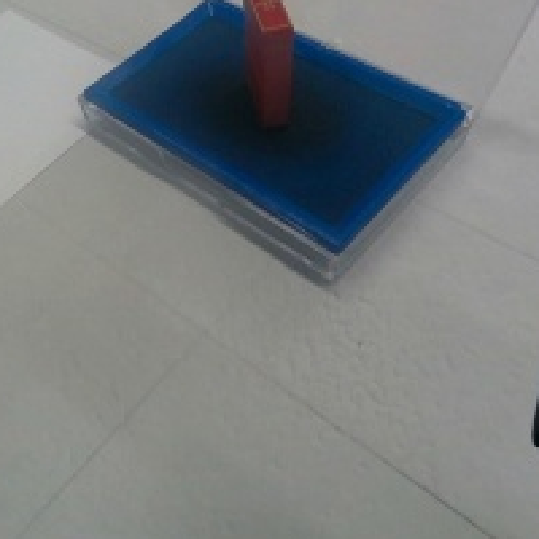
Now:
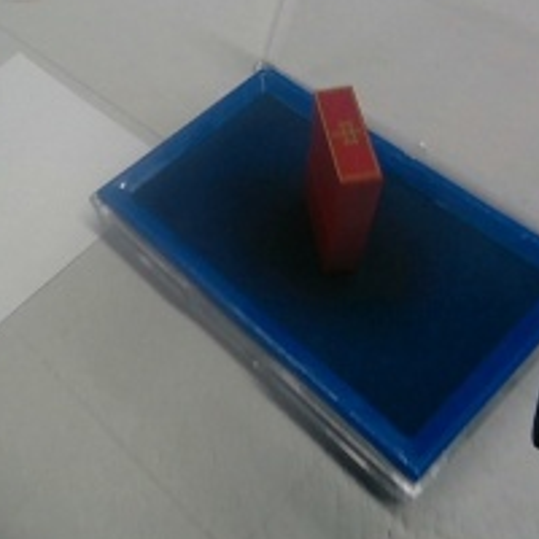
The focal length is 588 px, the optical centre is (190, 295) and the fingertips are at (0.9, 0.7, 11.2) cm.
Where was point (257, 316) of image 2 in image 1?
[215, 160]
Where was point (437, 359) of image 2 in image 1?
[351, 174]
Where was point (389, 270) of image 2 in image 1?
[312, 122]
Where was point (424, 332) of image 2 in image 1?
[340, 159]
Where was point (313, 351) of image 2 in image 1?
[258, 178]
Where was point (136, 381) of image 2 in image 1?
[123, 225]
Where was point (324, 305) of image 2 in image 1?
[264, 148]
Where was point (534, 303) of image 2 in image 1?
[420, 133]
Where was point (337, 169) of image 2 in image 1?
[260, 25]
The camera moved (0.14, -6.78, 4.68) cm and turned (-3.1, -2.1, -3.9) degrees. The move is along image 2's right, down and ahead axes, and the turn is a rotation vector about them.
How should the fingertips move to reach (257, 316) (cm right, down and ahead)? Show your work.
Same point in image 1: (215, 160)
Lens distortion: small
With the camera's turn undone = (215, 160) rotated by (3.1, 2.1, 3.9) degrees = (248, 128)
Parallax in y = 128 - 316 = -188 px
Pixels from centre = 128 - 295 = -167 px
Depth = (focal length · move down - pixels from centre · move ahead) / parallax = (588 · (-6.78) - (-167) · 4.68) / (-188) = (-3986.64 - (-781.56)) / (-188) = -3205.08 / (-188) = 17.0 cm
Right of the camera = (x - centre x) · depth / focal length = (257 - 190) · 17.0 / 588 = 1.9 cm
Down from the camera = (y - centre y) · depth / focal length = (316 - 295) · 17.0 / 588 = 0.6 cm
From the fingertips = (right, down, depth) - fingertips = (1.9, 0.6, 17.0) - (0.9, 0.7, 11.2) = (1.0, -0.1, 5.8) cm
If I closed now, would that point be between the fingertips? no
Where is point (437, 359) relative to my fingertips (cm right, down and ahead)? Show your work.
Same point in image 1: (351, 174)
Lens distortion: small
With the camera's turn undone = (351, 174) rotated by (3.1, 2.1, 3.9) degrees = (386, 151)
Parallax in y = 151 - 359 = -208 px
Pixels from centre = 151 - 295 = -144 px
Depth = (focal length · move down - pixels from centre · move ahead) / parallax = (588 · (-6.78) - (-144) · 4.68) / (-208) = (-3986.64 - (-673.92)) / (-208) = -3312.72 / (-208) = 15.9 cm
Right of the camera = (x - centre x) · depth / focal length = (437 - 190) · 15.9 / 588 = 6.7 cm
Down from the camera = (y - centre y) · depth / focal length = (359 - 295) · 15.9 / 588 = 1.7 cm
From the fingertips = (right, down, depth) - fingertips = (6.7, 1.7, 15.9) - (0.9, 0.7, 11.2) = (5.8, 1.0, 4.7) cm
If I closed now, would that point be between the fingertips? no
